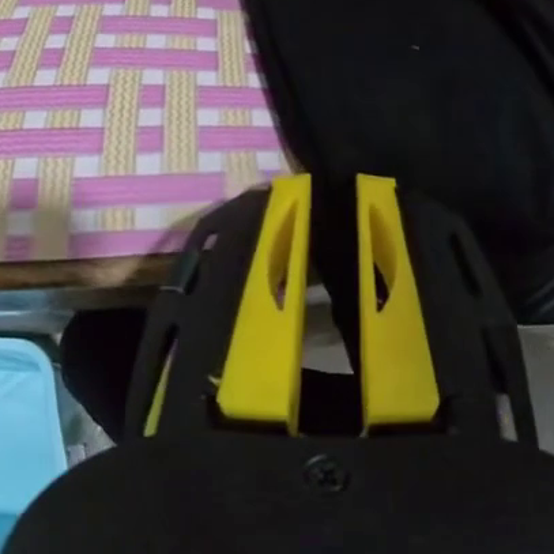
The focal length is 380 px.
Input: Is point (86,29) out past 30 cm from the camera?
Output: no
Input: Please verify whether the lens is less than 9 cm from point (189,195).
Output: no
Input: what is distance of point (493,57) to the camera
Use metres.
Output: 0.217
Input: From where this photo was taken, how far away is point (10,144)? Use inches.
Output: 5.5
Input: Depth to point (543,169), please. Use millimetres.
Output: 202
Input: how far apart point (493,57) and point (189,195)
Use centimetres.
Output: 23.6
